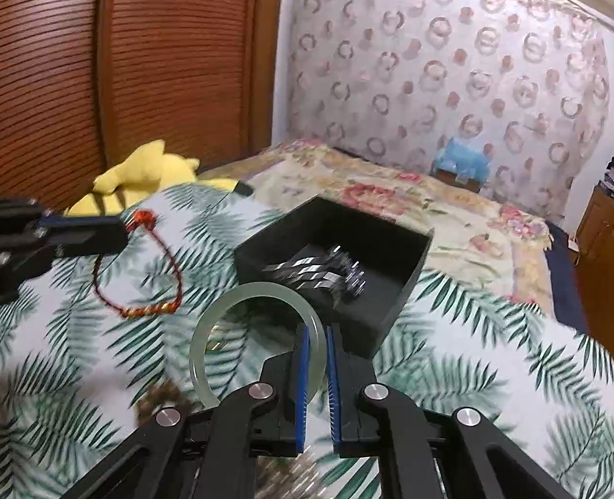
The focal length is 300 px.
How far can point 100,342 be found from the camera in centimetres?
20.7

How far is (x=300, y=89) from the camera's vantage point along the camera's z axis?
6.843 feet

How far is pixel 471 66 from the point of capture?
1.416 meters

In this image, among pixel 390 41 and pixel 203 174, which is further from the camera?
pixel 390 41

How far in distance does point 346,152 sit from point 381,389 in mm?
1525

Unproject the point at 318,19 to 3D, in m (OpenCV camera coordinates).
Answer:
(0.068, -1.702, 1.709)

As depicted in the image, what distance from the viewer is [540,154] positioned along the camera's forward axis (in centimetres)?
140.3

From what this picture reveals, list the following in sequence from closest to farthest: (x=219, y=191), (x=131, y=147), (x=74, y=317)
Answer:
(x=74, y=317)
(x=219, y=191)
(x=131, y=147)

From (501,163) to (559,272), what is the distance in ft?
3.586

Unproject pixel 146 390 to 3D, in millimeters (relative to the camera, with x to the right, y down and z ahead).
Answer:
(-121, 104, 180)

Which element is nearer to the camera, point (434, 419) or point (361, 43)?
point (434, 419)

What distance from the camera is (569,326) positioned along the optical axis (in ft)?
1.896

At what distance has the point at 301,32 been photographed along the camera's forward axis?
182.4 centimetres

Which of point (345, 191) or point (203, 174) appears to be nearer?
point (203, 174)

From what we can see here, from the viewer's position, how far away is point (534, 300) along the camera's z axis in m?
0.674

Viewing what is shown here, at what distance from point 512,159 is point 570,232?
2.274 ft

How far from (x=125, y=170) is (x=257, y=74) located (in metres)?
0.916

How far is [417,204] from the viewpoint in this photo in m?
1.105

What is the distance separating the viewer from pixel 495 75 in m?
1.357

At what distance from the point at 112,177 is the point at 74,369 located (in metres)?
0.575

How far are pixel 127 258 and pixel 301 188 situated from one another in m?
0.902

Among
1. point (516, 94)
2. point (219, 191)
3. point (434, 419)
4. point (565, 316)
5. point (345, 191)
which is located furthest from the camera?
point (516, 94)

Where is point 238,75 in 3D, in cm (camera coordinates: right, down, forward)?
(-31.4, -78.4, 114.9)
